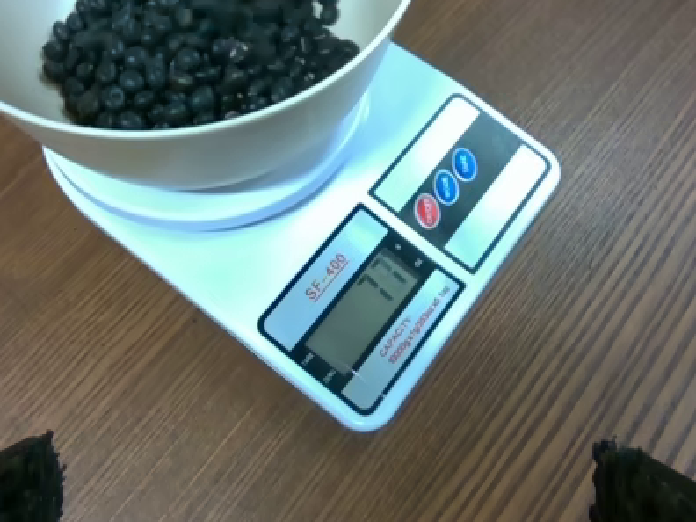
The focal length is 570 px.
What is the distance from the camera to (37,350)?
0.764 feet

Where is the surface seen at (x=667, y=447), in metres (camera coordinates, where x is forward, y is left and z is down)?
(0.231, -0.130, 0.076)

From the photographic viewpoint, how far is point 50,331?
236 mm

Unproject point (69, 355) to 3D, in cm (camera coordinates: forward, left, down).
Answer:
(23.3, 11.5, 3.9)

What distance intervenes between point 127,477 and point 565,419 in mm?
176

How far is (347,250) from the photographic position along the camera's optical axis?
23.2cm

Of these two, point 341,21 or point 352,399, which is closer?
point 352,399

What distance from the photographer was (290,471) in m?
0.220

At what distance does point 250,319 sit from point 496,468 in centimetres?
11.4

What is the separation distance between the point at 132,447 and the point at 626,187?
24.9cm

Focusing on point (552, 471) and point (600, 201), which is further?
point (600, 201)

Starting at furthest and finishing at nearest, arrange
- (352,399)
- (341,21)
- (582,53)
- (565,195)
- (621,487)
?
(582,53)
(565,195)
(341,21)
(352,399)
(621,487)

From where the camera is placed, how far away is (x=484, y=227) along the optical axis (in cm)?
24.4

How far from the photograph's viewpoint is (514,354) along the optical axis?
9.53 inches

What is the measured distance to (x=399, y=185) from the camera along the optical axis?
24.4 cm

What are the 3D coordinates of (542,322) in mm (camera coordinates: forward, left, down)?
(248, -84, 27)

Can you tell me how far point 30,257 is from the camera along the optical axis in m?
0.248

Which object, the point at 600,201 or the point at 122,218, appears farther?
the point at 600,201

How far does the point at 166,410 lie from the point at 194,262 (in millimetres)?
60

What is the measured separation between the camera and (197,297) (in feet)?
0.729

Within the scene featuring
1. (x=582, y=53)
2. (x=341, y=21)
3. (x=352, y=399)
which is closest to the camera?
(x=352, y=399)

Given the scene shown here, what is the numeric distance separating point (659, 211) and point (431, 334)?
134 mm

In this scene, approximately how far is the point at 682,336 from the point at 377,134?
0.160 metres
